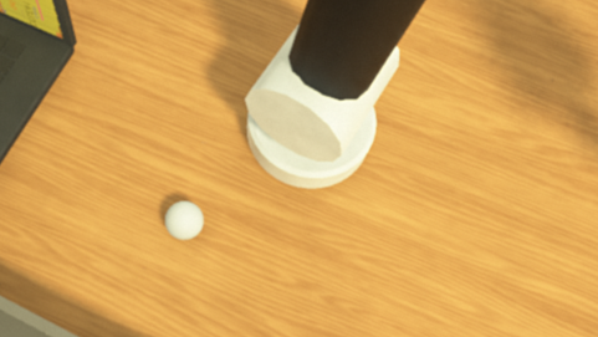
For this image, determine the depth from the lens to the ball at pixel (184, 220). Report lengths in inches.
~21.7 inches
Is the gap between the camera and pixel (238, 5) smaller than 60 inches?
yes
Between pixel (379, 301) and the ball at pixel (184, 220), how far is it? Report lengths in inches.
~7.2 inches
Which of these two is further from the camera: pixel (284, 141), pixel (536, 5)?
pixel (536, 5)
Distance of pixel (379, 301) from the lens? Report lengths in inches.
~22.8 inches
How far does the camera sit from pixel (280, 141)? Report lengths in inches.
~21.9 inches
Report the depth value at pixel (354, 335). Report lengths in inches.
~22.2 inches
